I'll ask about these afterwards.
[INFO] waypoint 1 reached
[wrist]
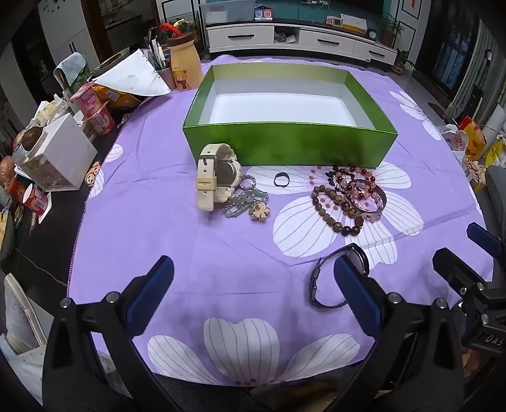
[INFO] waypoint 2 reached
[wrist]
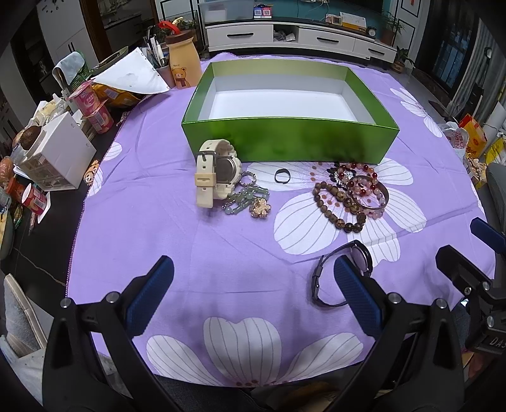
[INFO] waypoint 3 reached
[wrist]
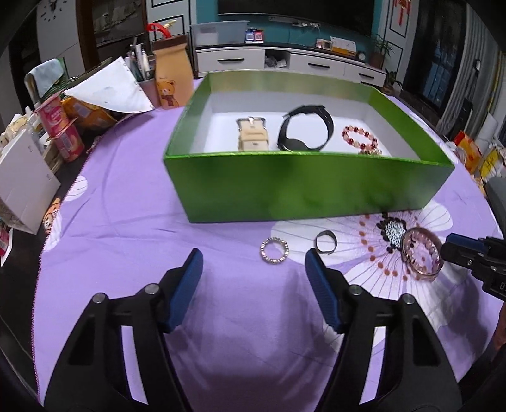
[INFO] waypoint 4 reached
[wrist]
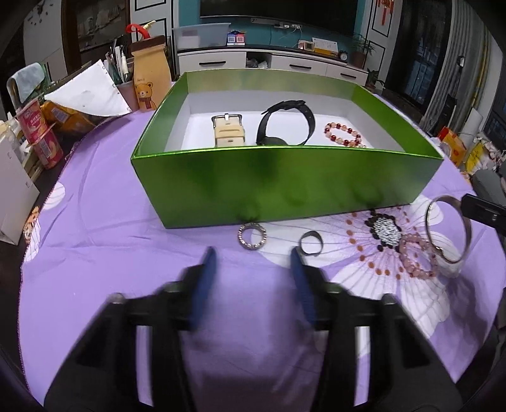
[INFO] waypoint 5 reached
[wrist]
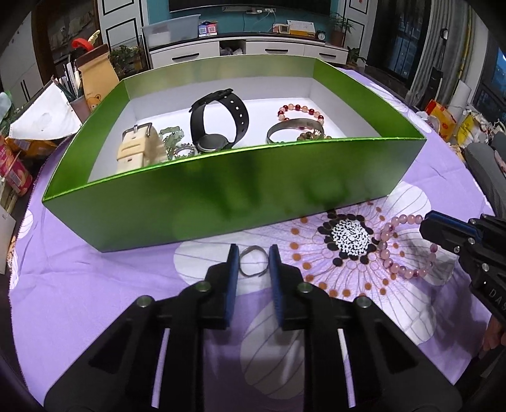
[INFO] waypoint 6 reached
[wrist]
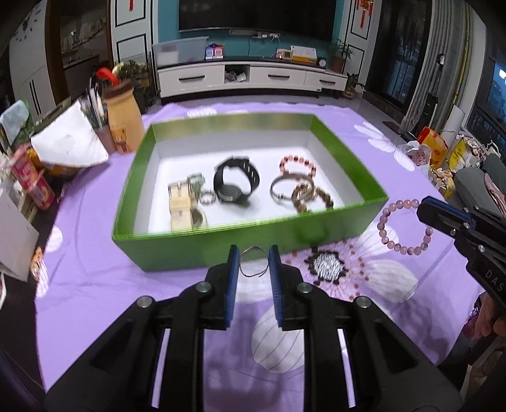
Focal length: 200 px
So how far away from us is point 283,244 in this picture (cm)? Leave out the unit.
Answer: 18.8
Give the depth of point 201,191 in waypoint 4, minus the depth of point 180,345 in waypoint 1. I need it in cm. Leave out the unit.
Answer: -3.4
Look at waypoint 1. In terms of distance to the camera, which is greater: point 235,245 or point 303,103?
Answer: point 303,103
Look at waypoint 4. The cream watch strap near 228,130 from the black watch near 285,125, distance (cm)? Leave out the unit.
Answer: 15.2
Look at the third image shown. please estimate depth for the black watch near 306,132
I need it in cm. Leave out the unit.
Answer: 25.9
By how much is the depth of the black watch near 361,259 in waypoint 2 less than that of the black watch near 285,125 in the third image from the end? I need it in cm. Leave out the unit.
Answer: 8.4
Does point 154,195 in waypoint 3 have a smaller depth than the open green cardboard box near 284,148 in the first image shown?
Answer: yep
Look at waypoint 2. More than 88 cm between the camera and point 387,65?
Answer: yep
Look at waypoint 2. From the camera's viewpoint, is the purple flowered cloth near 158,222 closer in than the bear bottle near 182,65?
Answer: yep
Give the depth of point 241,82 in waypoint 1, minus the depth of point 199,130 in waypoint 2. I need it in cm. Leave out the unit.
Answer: 13.0
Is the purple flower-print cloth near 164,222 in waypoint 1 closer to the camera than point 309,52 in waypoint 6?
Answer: yep
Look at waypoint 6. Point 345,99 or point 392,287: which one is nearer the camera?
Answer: point 392,287
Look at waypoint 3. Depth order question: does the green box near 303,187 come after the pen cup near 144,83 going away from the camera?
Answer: nope
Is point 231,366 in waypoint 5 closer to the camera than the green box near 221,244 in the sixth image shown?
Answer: yep
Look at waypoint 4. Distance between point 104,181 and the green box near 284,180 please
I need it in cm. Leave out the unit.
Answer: 19.9
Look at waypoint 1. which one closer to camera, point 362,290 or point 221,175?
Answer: point 362,290
